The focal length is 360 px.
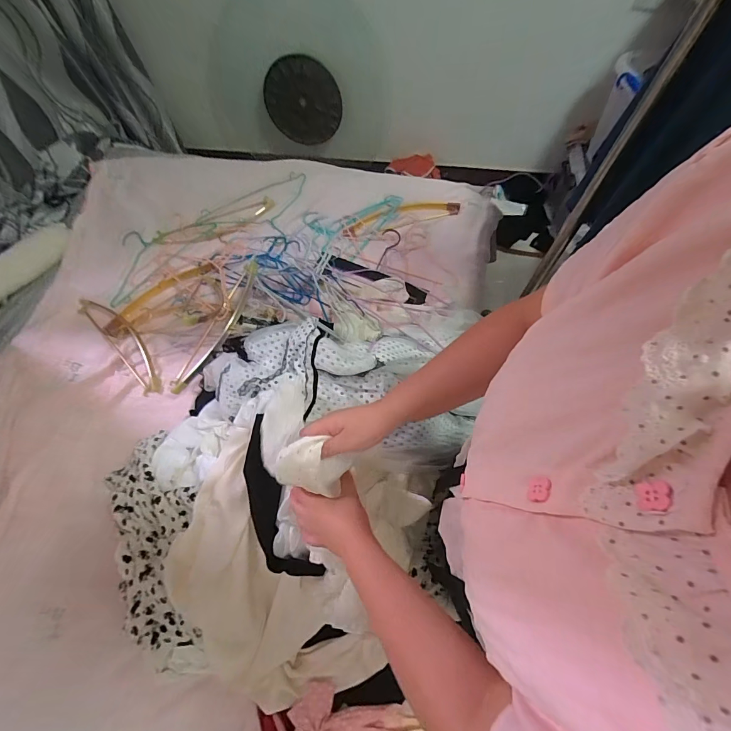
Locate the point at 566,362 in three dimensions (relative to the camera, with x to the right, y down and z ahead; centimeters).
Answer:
(13.2, -0.2, 24.0)

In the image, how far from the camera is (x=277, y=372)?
709 millimetres

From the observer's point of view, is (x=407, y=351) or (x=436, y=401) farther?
(x=407, y=351)

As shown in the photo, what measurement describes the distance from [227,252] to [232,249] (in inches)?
0.69

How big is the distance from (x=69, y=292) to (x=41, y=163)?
0.480m

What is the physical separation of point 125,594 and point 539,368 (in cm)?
84.9

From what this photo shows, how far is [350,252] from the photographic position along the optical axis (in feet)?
3.480

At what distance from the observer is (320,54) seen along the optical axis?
1.404 meters

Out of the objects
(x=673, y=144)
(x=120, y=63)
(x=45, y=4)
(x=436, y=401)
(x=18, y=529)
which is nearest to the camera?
(x=436, y=401)

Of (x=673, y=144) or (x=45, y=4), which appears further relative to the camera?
(x=45, y=4)

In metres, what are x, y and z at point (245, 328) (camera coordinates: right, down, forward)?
(-0.282, -0.088, 0.859)

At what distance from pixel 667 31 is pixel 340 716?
1883 mm

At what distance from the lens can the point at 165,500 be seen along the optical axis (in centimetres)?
72.4

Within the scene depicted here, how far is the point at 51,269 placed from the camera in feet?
3.415

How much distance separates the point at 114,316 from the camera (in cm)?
101.1

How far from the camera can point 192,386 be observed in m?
0.912

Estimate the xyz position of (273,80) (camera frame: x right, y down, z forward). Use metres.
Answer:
(-0.337, -1.044, 1.334)

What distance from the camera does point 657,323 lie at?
194mm

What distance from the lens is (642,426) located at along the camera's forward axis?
171mm

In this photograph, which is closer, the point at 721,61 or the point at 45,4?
the point at 721,61

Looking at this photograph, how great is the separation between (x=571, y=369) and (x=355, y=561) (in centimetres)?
30.3

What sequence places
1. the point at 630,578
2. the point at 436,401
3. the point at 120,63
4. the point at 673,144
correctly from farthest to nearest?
1. the point at 120,63
2. the point at 673,144
3. the point at 436,401
4. the point at 630,578

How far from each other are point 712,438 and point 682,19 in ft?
4.997
